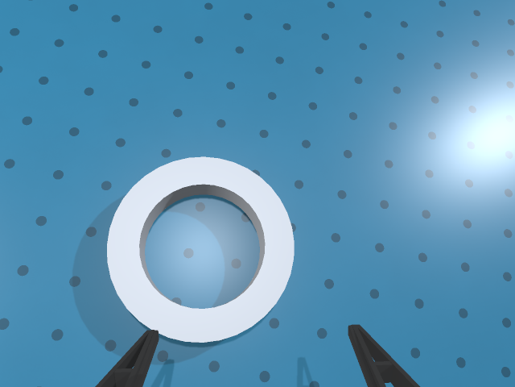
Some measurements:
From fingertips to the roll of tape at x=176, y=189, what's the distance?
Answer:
5.0 inches.
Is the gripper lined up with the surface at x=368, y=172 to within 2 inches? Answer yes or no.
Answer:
No.
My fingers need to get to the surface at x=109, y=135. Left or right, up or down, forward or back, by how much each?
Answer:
Left: 3.9 inches; up: 2.0 inches; forward: 6.1 inches.
